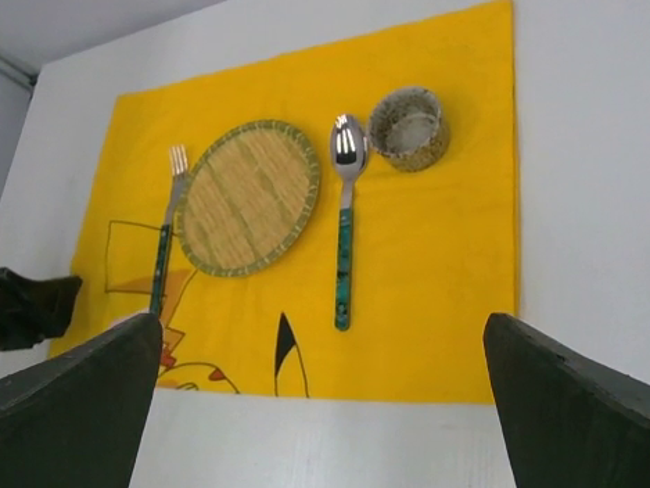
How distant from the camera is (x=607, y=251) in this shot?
1.311 feet

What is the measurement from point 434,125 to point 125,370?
390 millimetres

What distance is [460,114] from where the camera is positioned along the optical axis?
497 millimetres

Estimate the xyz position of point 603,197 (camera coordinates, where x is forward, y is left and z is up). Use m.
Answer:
(0.414, -0.216, 0.036)

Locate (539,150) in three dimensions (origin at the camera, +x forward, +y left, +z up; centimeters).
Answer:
(45.1, -18.0, 7.8)

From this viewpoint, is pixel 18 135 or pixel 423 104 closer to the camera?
pixel 423 104

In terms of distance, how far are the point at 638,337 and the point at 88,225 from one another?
0.632 meters

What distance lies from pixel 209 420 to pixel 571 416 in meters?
0.471

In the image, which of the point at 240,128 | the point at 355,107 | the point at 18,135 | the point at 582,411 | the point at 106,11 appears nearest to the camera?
the point at 582,411

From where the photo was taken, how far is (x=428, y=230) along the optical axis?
47.4cm

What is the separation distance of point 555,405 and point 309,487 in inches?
15.41

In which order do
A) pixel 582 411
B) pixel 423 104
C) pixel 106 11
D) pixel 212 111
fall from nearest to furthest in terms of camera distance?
pixel 582 411
pixel 423 104
pixel 212 111
pixel 106 11

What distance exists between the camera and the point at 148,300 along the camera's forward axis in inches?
24.01

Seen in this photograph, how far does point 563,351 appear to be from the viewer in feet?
0.372

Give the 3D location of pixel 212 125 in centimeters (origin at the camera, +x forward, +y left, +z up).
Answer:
(65.6, 13.4, 14.2)

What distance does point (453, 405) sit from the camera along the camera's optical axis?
16.38 inches

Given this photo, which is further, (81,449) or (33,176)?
(33,176)

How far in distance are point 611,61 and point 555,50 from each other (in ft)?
0.163

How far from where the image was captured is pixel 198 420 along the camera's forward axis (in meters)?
0.525

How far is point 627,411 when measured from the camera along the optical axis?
82 mm

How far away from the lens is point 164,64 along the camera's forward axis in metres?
0.751

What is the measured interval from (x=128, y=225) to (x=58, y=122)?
0.284m

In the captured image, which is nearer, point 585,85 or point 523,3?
point 585,85
